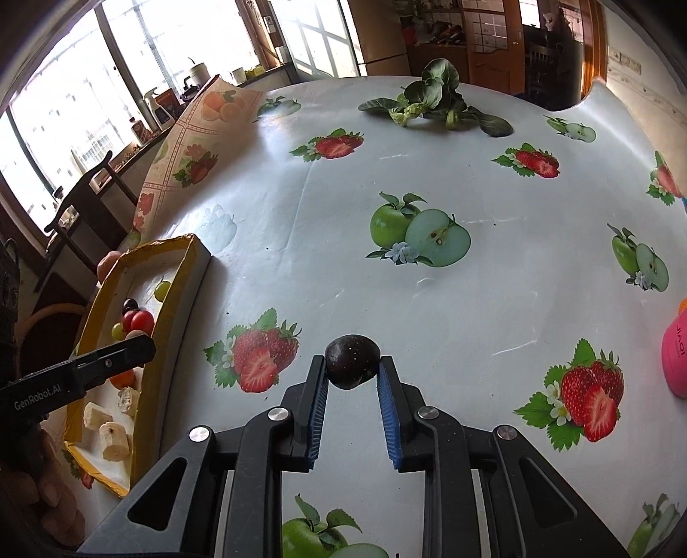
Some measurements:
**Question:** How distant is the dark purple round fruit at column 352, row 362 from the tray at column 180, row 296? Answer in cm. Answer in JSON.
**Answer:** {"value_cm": 19.9}

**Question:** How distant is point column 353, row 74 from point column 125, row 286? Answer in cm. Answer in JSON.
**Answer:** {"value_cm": 147.6}

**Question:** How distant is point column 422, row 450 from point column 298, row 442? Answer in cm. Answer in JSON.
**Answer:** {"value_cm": 3.8}

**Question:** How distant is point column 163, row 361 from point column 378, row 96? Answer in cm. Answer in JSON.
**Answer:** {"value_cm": 45.6}

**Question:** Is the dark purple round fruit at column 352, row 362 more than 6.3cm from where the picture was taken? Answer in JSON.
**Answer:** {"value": true}

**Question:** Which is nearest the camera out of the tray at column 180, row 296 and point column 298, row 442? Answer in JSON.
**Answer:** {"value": "point column 298, row 442"}

